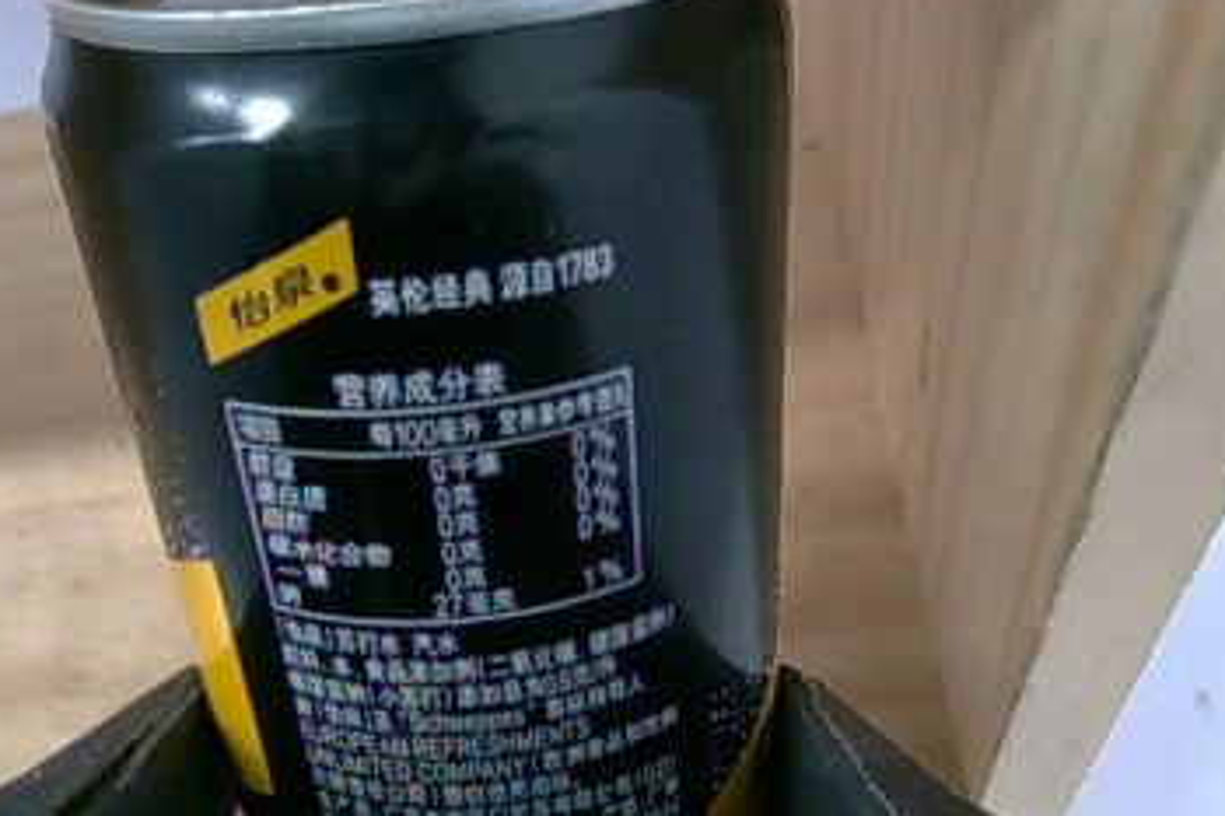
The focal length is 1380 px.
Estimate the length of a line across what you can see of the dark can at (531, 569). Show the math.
Actual size ≈ 5.3 cm
Edge pixels: (176, 569), (775, 569)
Size in pixels = 775 − 176 = 599 px
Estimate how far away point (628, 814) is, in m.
0.123
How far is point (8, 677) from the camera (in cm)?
25.2
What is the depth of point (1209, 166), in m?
0.095
